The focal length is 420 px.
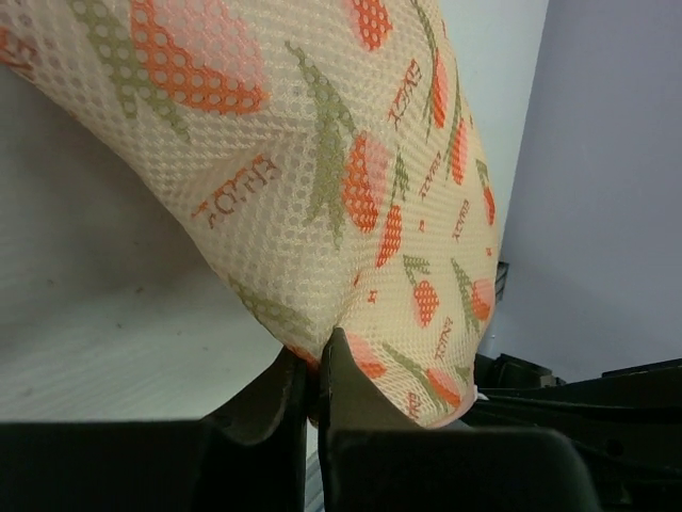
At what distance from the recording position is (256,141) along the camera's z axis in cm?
9.6

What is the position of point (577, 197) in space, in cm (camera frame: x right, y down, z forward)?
(36.3, -9.7, 65.3)

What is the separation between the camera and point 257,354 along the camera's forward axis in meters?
0.240

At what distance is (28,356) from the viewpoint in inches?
5.54

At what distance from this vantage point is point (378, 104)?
121mm

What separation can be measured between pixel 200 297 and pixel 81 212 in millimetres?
67

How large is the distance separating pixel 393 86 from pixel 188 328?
140 mm

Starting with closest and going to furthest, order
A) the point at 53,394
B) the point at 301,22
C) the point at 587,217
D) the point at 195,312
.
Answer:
the point at 301,22, the point at 53,394, the point at 195,312, the point at 587,217

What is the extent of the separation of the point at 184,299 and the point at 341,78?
127mm

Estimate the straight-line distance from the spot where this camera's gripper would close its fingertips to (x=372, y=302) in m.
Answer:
0.021

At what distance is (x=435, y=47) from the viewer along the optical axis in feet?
0.482

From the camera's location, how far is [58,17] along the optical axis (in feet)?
0.259

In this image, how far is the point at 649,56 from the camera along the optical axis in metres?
0.557

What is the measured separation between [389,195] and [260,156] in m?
0.055

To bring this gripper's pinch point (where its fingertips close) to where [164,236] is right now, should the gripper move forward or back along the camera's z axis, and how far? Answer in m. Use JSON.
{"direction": "forward", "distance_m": 0.024}

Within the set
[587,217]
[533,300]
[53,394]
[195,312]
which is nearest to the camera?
[53,394]

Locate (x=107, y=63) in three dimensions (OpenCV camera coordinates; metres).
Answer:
(-0.049, -0.039, 0.083)

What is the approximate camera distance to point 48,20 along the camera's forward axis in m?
0.079

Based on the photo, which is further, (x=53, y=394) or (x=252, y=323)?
(x=252, y=323)

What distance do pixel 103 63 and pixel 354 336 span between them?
4.25 inches

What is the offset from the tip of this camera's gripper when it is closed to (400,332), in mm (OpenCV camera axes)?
(30, 5, 22)

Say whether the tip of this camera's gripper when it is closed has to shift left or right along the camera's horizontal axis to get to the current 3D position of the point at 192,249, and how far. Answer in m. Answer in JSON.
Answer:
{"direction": "left", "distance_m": 0.061}

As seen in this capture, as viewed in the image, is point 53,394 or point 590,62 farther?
point 590,62

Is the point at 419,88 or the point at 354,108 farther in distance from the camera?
the point at 419,88

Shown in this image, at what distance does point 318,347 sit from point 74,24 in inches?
3.47

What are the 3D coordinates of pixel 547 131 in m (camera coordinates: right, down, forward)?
(0.313, -0.200, 0.647)

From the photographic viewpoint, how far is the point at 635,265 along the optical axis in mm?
636
